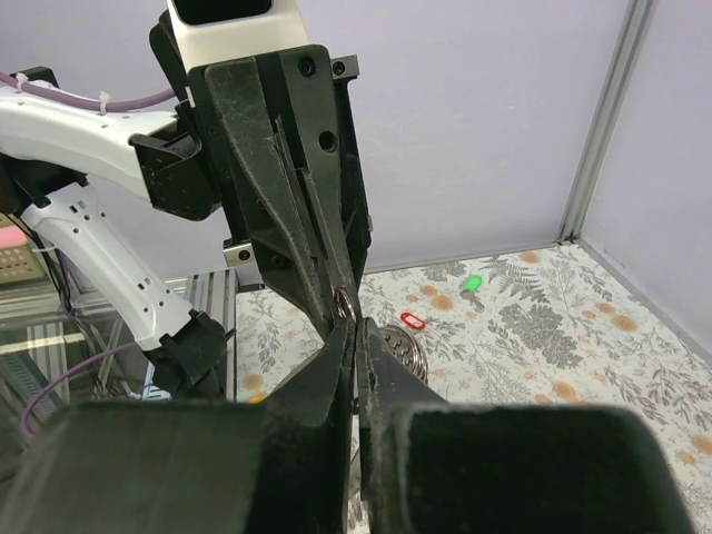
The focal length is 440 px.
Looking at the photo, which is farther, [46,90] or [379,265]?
[379,265]

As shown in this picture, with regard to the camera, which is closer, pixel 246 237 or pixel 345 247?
pixel 345 247

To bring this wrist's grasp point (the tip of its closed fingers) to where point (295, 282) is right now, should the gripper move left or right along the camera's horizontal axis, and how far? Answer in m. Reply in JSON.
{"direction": "left", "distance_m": 0.029}

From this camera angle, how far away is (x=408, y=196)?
0.839 meters

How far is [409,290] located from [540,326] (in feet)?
0.751

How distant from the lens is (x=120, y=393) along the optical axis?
2.070ft

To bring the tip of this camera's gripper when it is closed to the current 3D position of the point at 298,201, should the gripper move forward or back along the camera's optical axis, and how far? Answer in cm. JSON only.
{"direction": "forward", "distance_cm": 2.5}

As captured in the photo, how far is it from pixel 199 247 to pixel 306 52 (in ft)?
2.288

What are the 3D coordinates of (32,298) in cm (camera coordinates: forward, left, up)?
(79.9, 60.7, -5.0)

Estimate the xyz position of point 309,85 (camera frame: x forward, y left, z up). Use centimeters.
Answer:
(18.3, 2.1, 7.9)

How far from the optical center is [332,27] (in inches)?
25.25

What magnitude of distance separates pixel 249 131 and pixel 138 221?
0.680 meters

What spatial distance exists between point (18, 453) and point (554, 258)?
3.047ft

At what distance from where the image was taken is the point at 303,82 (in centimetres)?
18.2

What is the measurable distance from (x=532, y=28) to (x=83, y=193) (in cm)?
69.5

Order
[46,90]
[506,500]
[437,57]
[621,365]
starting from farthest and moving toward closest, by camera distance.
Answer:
[437,57] > [621,365] > [46,90] > [506,500]

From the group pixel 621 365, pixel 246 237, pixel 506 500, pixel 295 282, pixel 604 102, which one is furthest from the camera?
pixel 604 102

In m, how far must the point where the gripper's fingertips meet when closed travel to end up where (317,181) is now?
0.063

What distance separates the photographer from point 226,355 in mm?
677

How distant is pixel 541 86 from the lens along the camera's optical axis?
0.761 m

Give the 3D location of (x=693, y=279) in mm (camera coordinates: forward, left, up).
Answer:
(697, -541, -13)

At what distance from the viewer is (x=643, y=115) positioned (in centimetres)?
74.2

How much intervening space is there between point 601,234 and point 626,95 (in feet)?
0.877

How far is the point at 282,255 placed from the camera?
0.206m

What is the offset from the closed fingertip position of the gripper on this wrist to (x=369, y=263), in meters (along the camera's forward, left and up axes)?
(0.765, -0.022, 0.037)

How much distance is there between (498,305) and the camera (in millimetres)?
765
